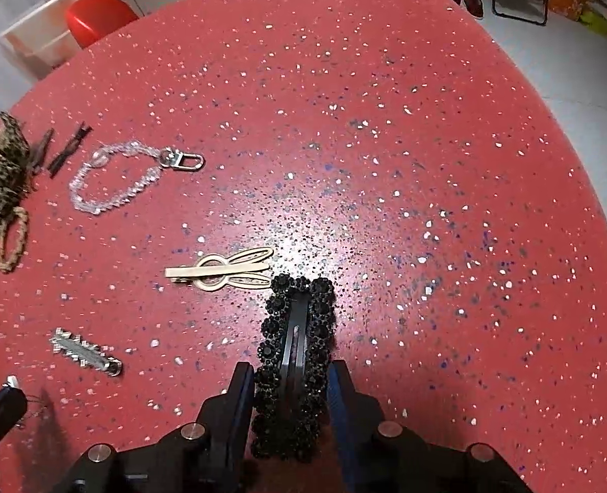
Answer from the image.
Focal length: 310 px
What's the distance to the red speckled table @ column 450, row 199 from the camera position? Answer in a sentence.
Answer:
The picture puts the red speckled table @ column 450, row 199 at a depth of 15.5 cm.
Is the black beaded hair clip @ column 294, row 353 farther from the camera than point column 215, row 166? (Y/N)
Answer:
N
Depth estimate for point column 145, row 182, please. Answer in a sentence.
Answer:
Judging by eye, point column 145, row 182 is 17.9 cm from the camera.
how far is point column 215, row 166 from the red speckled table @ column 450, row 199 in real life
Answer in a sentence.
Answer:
Point column 215, row 166 lies at a distance from the red speckled table @ column 450, row 199 of about 13.3 cm.
